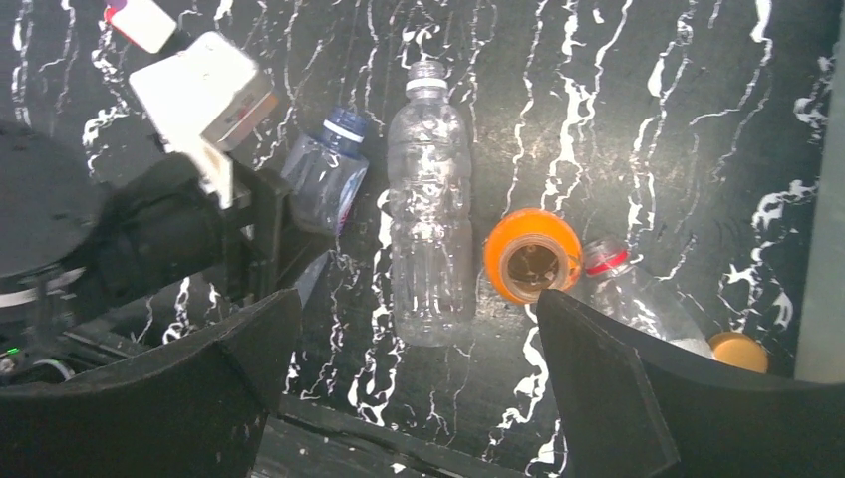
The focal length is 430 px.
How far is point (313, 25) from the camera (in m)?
0.37
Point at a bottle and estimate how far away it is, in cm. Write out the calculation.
Location: (429, 163)
Endpoints: (390, 205), (469, 202)
Size in the image = √((469 − 390)² + (205 − 202)²) = 79 px
Real size ≈ 6.4 cm
Distance = focal length × real size ÷ size in the image = 430 × 6.4 ÷ 79 = 34.8 cm
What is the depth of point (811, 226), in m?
0.31
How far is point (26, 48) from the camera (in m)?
0.44
